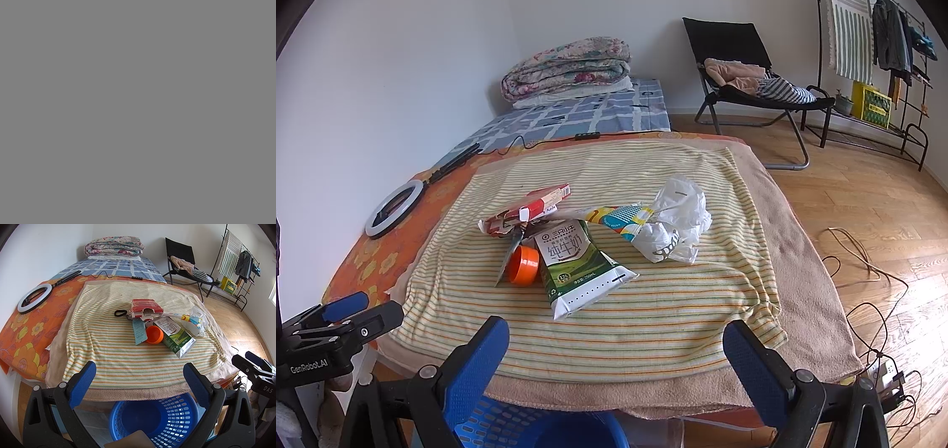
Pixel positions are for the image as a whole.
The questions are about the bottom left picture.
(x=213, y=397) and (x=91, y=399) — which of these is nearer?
(x=213, y=397)

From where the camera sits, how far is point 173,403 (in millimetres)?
325

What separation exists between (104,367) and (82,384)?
0.506 feet

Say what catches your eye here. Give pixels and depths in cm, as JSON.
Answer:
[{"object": "blue basket", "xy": [180, 411], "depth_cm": 29.0}]

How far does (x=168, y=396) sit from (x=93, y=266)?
3.392 feet

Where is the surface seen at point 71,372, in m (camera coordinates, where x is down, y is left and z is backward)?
(0.079, 0.145, -0.191)

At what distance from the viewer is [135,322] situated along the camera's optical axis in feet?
1.043

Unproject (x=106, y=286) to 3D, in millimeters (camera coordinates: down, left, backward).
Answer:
(-219, 141, -430)

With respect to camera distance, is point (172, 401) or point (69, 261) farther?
point (69, 261)

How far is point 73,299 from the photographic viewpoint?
0.382 metres

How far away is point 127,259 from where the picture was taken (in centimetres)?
107.8

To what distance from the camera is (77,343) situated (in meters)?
0.237

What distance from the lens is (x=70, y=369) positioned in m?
0.198

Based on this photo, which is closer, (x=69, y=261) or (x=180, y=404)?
(x=180, y=404)

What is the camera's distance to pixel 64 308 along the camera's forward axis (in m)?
0.341

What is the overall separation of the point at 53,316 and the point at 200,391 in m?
0.456

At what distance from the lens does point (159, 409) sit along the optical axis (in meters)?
0.410

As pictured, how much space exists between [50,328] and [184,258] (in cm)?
182.4
